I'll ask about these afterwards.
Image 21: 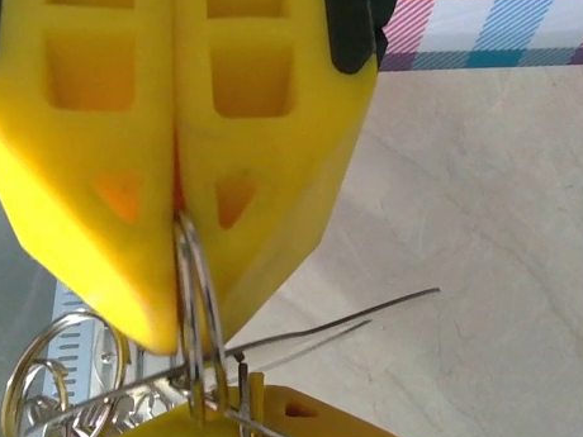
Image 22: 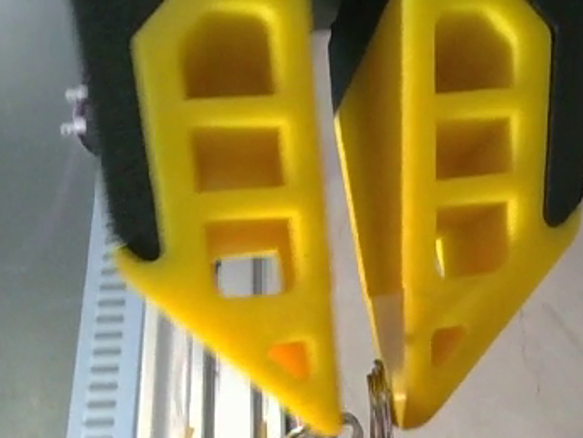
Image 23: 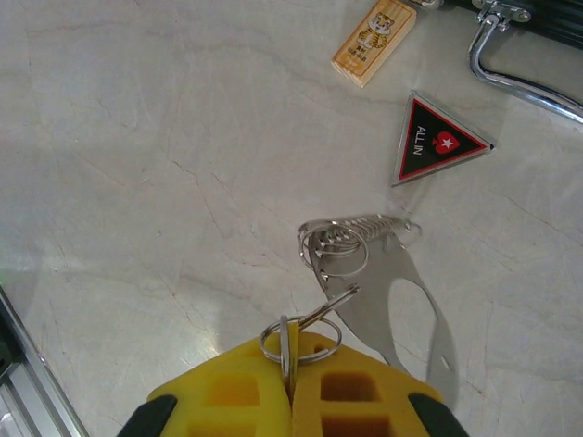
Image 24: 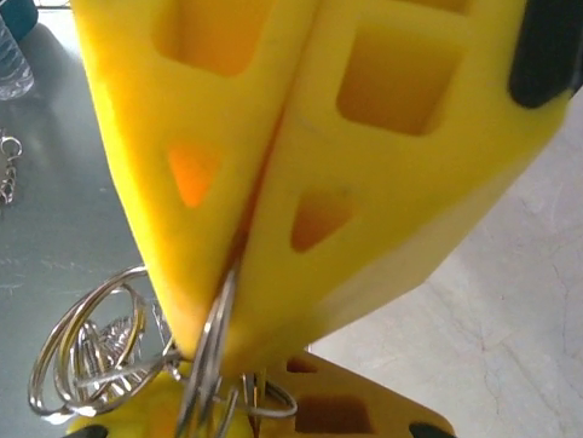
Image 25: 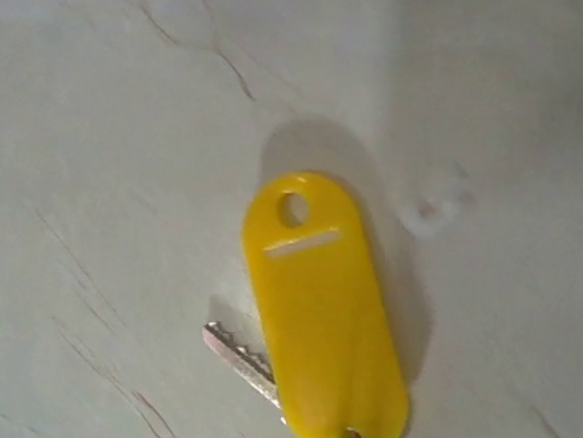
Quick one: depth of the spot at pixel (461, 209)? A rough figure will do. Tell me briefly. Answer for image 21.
Roughly 0.58 m from the viewpoint.
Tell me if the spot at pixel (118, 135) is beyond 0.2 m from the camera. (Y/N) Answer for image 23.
Y
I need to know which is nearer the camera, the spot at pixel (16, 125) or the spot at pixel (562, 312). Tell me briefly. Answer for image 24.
Should be the spot at pixel (562, 312).
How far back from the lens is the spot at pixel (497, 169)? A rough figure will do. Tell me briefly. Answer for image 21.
0.62 m from the camera.
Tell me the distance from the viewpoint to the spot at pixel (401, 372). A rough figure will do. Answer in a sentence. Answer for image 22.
It's 0.09 m away.
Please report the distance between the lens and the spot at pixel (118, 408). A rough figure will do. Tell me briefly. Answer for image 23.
Approximately 0.31 m.
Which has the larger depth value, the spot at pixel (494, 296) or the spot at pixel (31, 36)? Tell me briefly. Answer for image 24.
The spot at pixel (31, 36), by depth.
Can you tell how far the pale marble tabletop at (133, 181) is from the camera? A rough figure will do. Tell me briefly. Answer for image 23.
About 0.33 m.
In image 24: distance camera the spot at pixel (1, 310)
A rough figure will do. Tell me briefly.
About 0.44 m.
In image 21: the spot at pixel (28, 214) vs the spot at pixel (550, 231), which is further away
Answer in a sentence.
The farther one is the spot at pixel (550, 231).
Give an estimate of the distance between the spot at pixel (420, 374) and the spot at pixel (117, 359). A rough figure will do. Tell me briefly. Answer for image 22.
Close to 0.37 m.
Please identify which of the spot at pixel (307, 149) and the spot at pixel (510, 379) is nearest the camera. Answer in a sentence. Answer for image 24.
That would be the spot at pixel (307, 149).
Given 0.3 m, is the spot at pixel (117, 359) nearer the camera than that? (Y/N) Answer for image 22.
N
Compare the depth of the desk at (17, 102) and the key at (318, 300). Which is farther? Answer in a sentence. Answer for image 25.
The more distant is the desk.
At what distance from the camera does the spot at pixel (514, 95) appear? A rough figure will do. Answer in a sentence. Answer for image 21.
It's 0.71 m away.
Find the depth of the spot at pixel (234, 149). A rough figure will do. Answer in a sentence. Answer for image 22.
The depth is 0.08 m.
